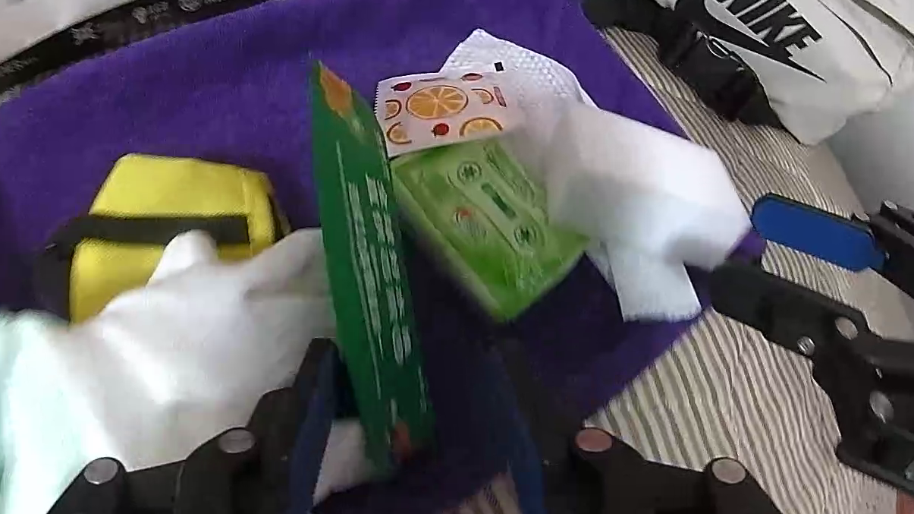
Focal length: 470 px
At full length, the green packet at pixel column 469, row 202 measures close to 2.8 inches.
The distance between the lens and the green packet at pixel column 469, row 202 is 6.7 inches.
